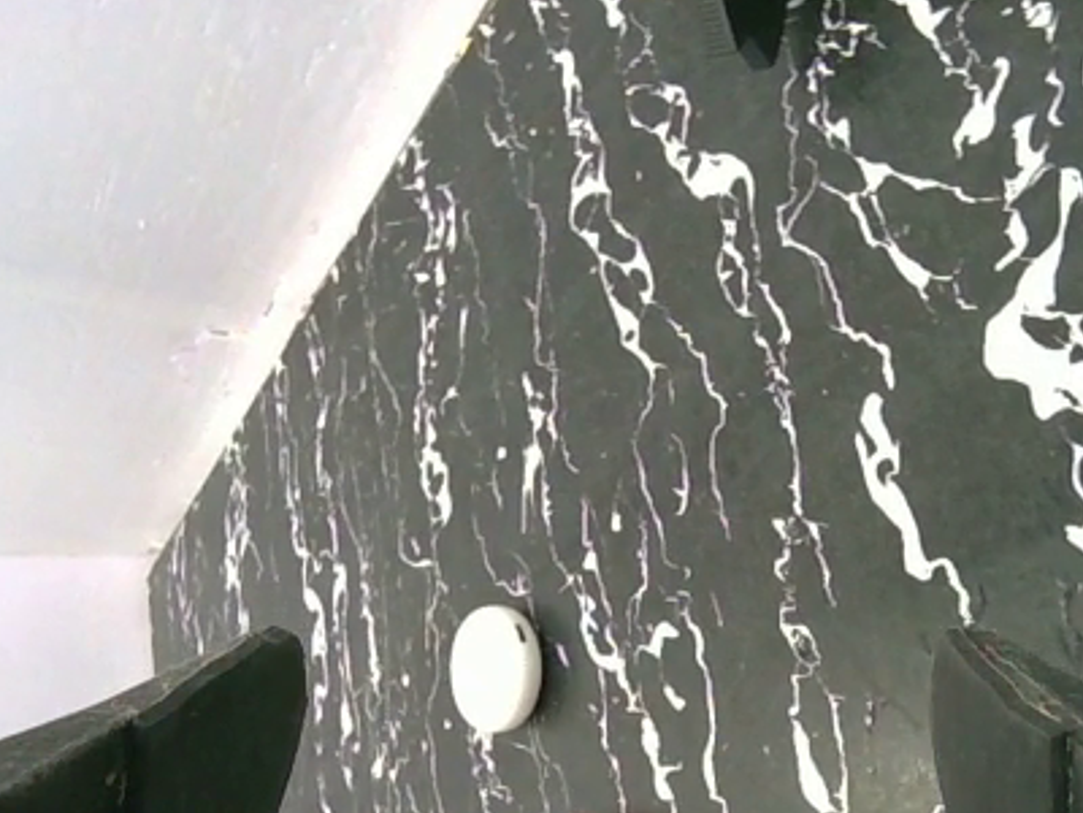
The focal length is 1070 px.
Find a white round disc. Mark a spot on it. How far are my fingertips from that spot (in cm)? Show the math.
Where the fingertips would meet: at (615, 648), depth ≈ 14.9 cm
White round disc: at (494, 659), depth ≈ 41.0 cm
Forward = object depth − fingertip depth = 41.0 − 14.9 = 26.1 cm
Right of the fingertips ≈ -6.1 cm
Down from the fingertips ≈ 3.4 cm
Total distance = √(forward² + right² + down²) = √(26.1² + (-6.1)² + 3.4²) = 27.0 cm
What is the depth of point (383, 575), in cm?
54.0
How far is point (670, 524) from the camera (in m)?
0.355
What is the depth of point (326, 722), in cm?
59.6
